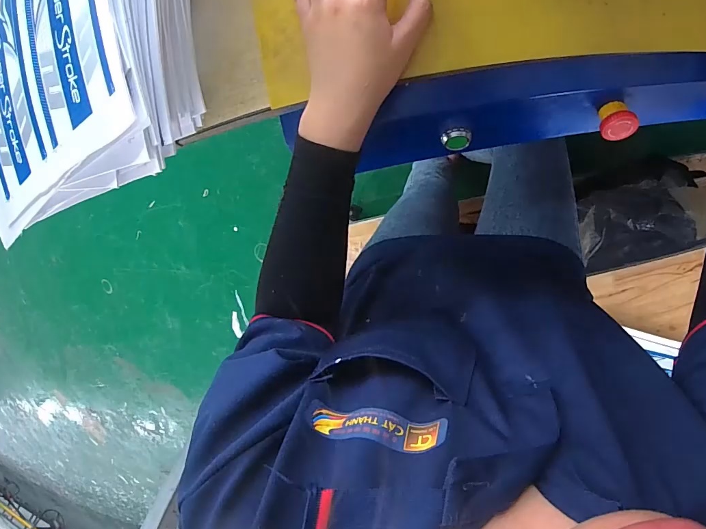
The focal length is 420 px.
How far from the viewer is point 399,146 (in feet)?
1.32

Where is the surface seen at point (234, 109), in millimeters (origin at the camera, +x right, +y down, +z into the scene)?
(-109, -131, 342)

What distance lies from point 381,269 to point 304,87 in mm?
267

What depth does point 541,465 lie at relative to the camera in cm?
18.9

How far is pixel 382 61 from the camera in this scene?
10.68 inches

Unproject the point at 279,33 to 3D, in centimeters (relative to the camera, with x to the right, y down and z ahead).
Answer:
(-7.0, -18.5, 30.6)

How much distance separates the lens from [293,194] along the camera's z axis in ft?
1.11

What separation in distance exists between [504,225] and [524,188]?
6.8cm

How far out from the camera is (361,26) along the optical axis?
0.26 meters

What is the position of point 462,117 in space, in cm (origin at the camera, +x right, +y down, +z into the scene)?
(9.5, -13.3, 35.3)

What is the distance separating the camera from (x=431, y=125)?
1.219 feet

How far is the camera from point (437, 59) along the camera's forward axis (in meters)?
0.29

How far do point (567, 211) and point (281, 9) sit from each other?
0.49 metres

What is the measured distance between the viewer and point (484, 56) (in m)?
0.28

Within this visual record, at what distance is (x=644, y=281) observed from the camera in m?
0.59
